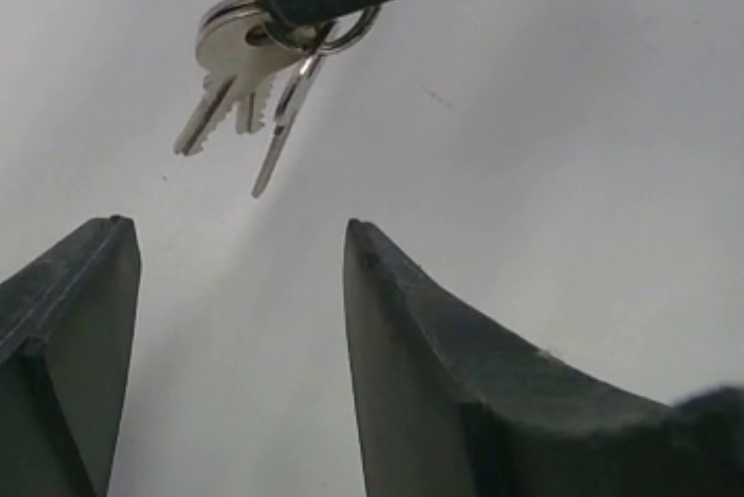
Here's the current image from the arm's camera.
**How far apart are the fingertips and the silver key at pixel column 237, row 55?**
Approximately 3.3 cm

